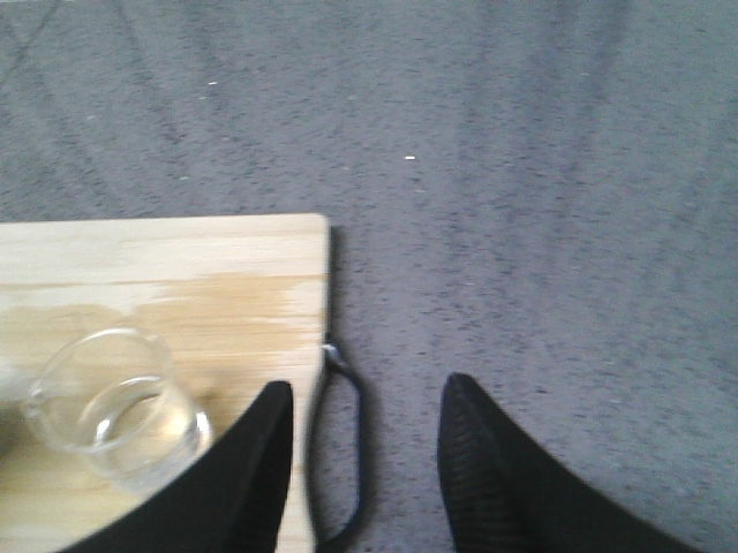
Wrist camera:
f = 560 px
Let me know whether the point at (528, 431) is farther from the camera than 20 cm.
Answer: Yes.
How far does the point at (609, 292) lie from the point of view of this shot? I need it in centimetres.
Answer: It's roughly 30.7 cm from the lens.
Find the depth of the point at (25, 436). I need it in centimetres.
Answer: The depth is 25.4 cm.
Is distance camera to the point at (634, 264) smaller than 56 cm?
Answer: Yes.
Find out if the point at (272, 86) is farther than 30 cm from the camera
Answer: Yes.
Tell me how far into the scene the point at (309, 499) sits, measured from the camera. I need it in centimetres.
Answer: Its depth is about 23.2 cm.
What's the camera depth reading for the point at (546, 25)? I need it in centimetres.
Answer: 48.8 cm, roughly.
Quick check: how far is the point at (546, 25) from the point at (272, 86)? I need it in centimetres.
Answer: Roughly 24.0 cm.
